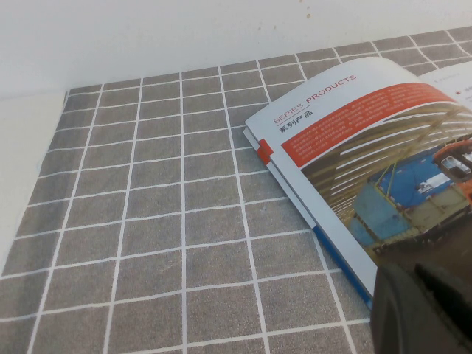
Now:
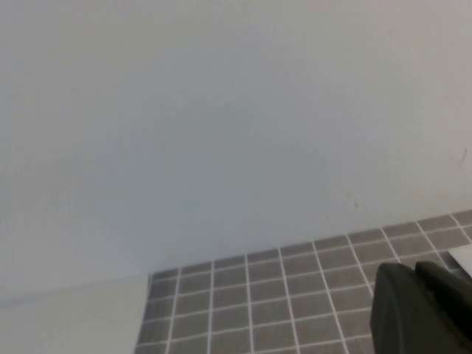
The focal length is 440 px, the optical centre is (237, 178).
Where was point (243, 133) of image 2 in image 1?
out of view
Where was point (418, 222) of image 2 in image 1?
[373, 42]
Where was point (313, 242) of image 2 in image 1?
[256, 60]
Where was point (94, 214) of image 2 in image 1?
out of view
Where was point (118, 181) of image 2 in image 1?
out of view
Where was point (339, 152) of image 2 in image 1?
out of view
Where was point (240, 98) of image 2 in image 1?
out of view
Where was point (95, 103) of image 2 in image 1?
out of view
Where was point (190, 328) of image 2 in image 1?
[112, 136]
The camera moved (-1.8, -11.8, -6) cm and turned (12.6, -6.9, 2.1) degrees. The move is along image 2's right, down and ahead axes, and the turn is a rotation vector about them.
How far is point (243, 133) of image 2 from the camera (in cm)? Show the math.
Match in image 1: out of view, so can't triangulate
Estimated depth ≈ 55.9 cm
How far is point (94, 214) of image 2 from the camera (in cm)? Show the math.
Match in image 1: out of view, so can't triangulate
Estimated depth ≈ 60.1 cm
